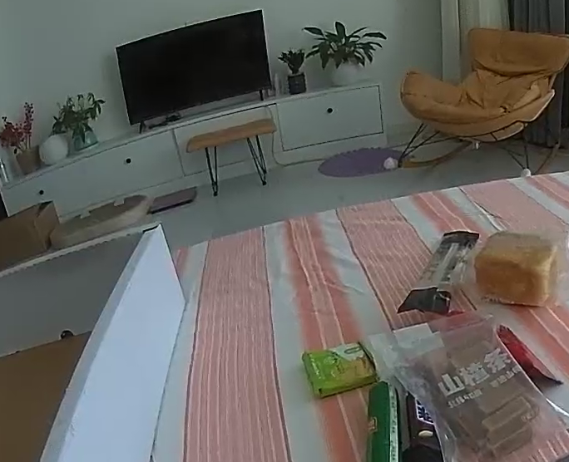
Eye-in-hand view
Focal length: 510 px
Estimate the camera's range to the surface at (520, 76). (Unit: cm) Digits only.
223.1

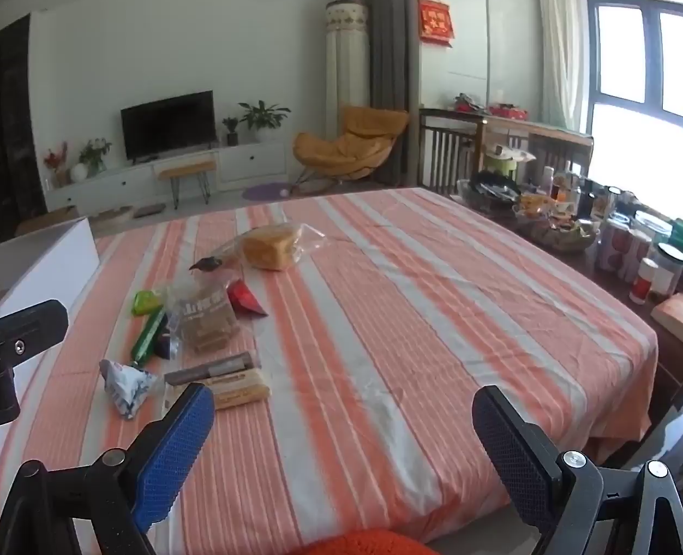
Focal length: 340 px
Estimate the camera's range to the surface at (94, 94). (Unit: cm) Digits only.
208.3

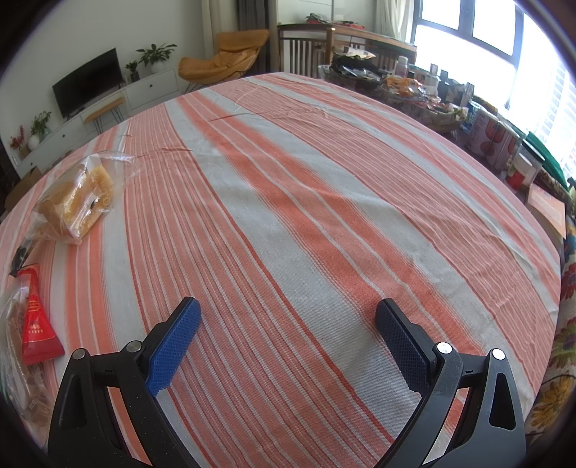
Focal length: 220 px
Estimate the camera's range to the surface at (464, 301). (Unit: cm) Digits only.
10.7

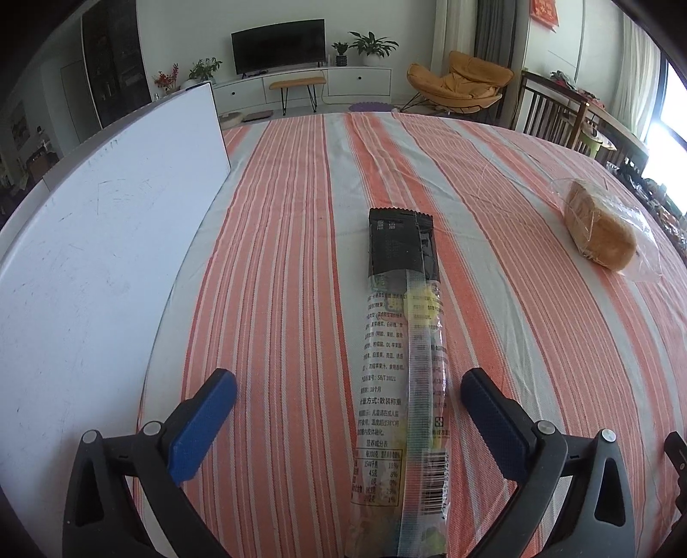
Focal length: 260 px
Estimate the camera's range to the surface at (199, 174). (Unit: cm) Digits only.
16.7

